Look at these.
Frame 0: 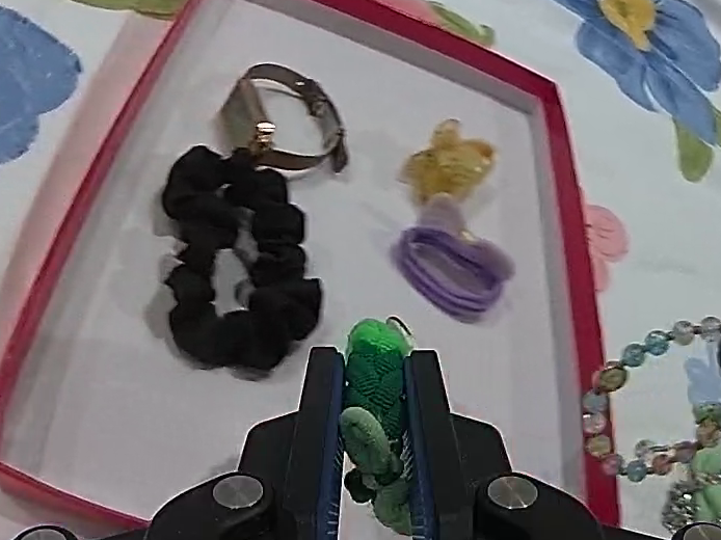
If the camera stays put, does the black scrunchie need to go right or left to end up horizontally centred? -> right
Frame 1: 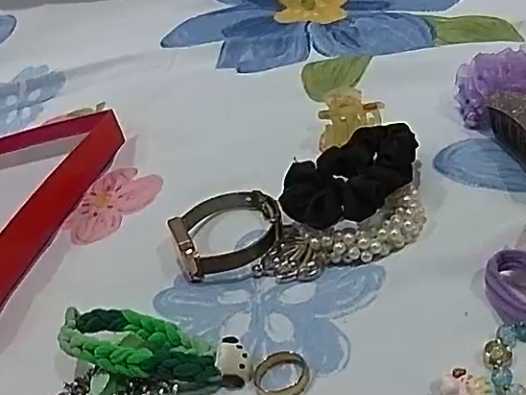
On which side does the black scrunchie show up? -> right
